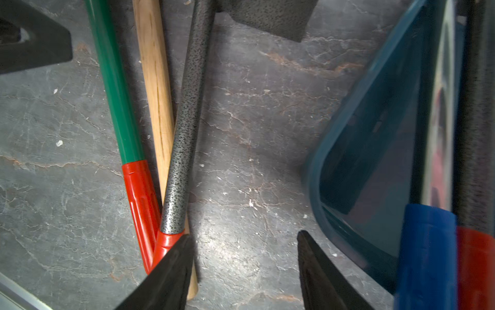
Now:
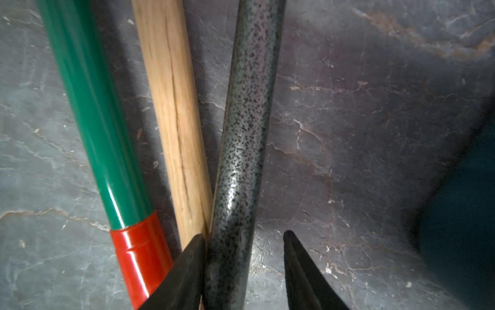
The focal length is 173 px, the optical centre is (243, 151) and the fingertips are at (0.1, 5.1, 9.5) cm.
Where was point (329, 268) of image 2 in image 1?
[251, 203]
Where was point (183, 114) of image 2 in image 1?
[162, 105]
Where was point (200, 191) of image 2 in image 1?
[169, 146]
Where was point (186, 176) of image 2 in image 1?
[162, 137]
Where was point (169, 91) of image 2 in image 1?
[155, 94]
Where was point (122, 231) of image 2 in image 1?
[127, 165]
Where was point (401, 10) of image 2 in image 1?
[287, 51]
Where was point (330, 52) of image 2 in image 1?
[247, 74]
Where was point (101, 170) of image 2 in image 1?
[119, 133]
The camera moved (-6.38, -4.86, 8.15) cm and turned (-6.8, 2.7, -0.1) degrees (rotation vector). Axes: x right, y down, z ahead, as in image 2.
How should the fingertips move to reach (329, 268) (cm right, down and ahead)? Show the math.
Match in image 1: (251, 203)
Lens distortion: small
With the camera's turn undone = (251, 203) rotated by (6.8, -2.7, 0.1) degrees = (243, 181)
Shift in y = 181 - 268 = -87 px
Pixels from centre = 181 - 151 = 30 px
Depth = (focal length * move down - pixels from centre * move ahead) / shift = (173 * (-4.86) - 30 * 8.15) / (-87) = (-840.78 - 244.5) / (-87) = -1085.28 / (-87) = 12.5 cm
Right of the camera: about 6.2 cm
Down from the camera: about 7.9 cm
Offset = (right, down, depth) - fingertips = (6.2, 7.9, 12.5) - (0.1, 5.1, 9.5) = (6.1, 2.8, 3.0) cm
Would closing now pinch that exact spot? no
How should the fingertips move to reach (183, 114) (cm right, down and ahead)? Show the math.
Match in image 1: (162, 105)
Lens distortion: small
With the camera's turn undone = (162, 105) rotated by (6.8, -2.7, 0.1) degrees = (148, 81)
Shift in x = 148 - 183 = -35 px
Pixels from centre = 148 - 243 = -95 px
Depth = (focal length * move right - pixels from centre * move ahead) / shift = (173 * (-6.38) - (-95) * 8.15) / (-35) = (-1103.74 - (-774.25)) / (-35) = -329.49 / (-35) = 9.4 cm
Right of the camera = (x - centre x) * depth / focal length = (183 - 243) * 9.4 / 173 = -3.3 cm
Down from the camera = (y - centre y) * depth / focal length = (114 - 151) * 9.4 / 173 = -2.0 cm
Offset = (right, down, depth) - fingertips = (-3.3, -2.0, 9.4) - (0.1, 5.1, 9.5) = (-3.4, -7.1, -0.1) cm
Would closing now pinch that exact spot? no
